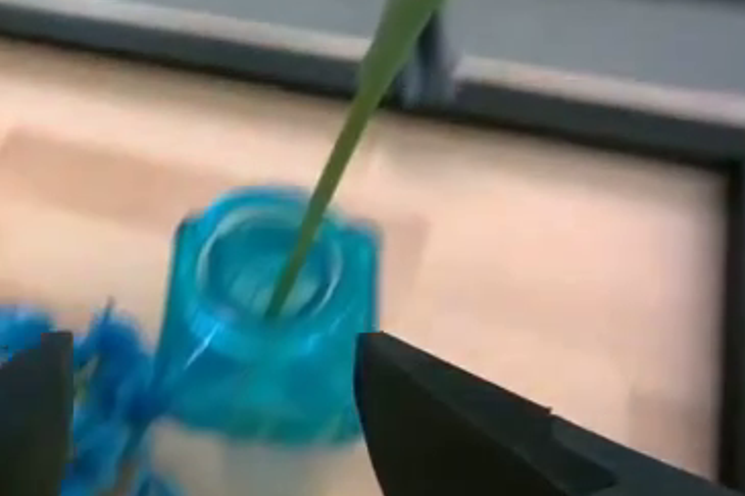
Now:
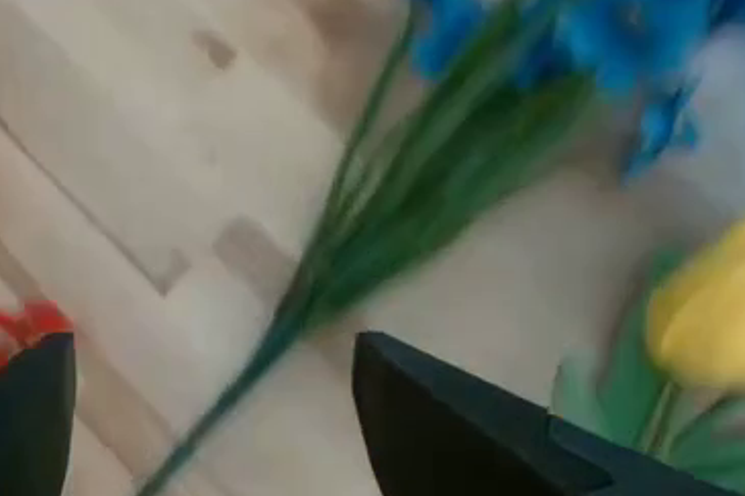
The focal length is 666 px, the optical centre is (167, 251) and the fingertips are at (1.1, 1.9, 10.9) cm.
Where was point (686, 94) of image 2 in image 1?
[149, 474]
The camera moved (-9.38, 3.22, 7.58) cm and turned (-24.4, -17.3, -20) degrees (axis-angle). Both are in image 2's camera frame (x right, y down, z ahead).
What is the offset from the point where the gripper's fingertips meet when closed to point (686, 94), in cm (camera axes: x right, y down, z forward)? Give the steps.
Same point in image 1: (149, 474)
Lens distortion: small
Without the rotation = (149, 474) rotated by (24.4, 17.3, 20) degrees = (324, 204)
Disparity in x = 324 - 686 = -362 px
Pixels from centre = 324 - 167 = 157 px
Depth = (focal length · move right - pixels from centre · move ahead) / disparity = (666 · (-9.38) - 157 · 7.58) / (-362) = (-6247.08 - 1190.06) / (-362) = -7437.14 / (-362) = 20.5 cm
Right of the camera ≈ 16.2 cm
Down from the camera ≈ -4.9 cm
Offset = (right, down, depth) - fingertips = (16.2, -4.9, 20.5) - (1.1, 1.9, 10.9) = (15.1, -6.8, 9.6) cm
Is that point where the fingertips would close? no
